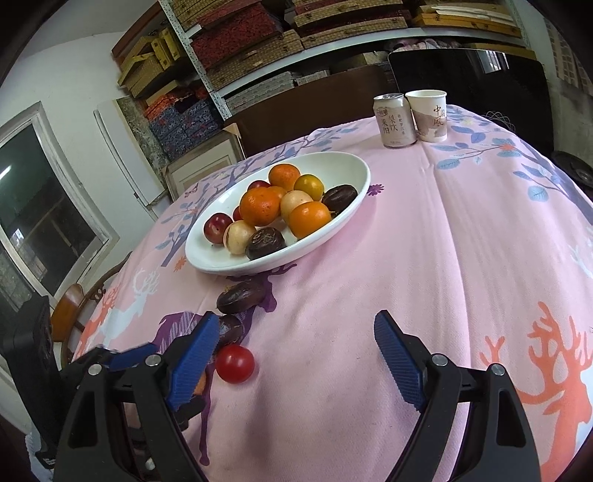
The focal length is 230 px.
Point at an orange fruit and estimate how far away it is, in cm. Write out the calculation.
Position in the image: (310, 216)
Opposite edges: (290, 228), (326, 206)
Apparent size = √((326 − 290)² + (228 − 206)²) = 42 px
Real size ≈ 4.0 cm
Distance = focal length × real size ÷ apparent size = 230 × 4.0 ÷ 42 = 21.9 cm
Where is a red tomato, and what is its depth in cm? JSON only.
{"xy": [235, 363], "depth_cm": 14.3}
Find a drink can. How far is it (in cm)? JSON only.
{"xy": [392, 108], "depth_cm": 28.6}
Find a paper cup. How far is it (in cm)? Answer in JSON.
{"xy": [429, 104], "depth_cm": 25.3}
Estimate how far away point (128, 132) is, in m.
1.060
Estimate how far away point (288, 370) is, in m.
0.149
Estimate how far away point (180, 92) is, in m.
1.185
